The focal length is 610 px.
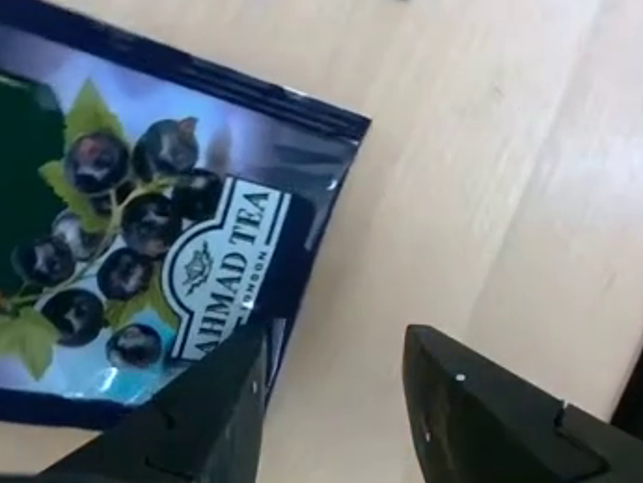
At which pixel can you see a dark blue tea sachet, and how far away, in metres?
(58,228), 0.090 metres

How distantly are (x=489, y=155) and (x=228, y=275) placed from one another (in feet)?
0.18

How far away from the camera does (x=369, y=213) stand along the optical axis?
108mm

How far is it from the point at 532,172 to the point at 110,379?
0.283 feet

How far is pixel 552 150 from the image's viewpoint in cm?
12.1

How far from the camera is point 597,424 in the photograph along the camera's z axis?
0.07 m

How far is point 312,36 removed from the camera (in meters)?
0.10

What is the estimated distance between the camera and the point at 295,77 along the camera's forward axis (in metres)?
0.10

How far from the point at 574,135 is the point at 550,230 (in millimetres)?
19

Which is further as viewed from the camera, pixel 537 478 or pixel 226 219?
pixel 226 219

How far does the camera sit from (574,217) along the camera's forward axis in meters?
0.12

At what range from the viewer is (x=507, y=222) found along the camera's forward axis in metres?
0.12

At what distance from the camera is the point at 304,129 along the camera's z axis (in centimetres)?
10.1

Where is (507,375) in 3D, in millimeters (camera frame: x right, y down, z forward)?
(25, 18, 83)

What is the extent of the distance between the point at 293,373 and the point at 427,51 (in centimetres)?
6.2

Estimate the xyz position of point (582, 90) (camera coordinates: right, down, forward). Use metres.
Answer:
(0.050, -0.029, 0.121)

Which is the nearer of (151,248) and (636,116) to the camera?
(151,248)
